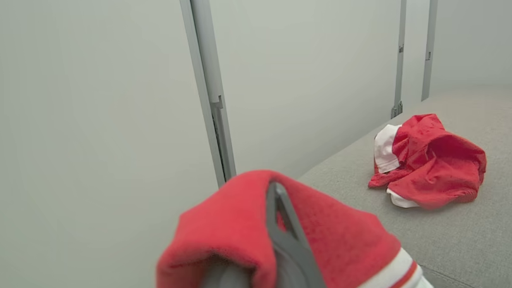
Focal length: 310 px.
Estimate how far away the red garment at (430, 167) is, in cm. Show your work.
Physical size ≈ 12.5 cm
Opposite edges: (417, 202), (445, 129)
Size in pixels = √((445 − 417)² + (202 − 129)²) = 78 px
Distance from the camera = focal length × physical size / size in pixels = 310 × 12.5 / 78 = 49.7 cm
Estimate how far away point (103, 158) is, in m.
0.607
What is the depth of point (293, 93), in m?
0.984
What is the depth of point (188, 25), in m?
0.685
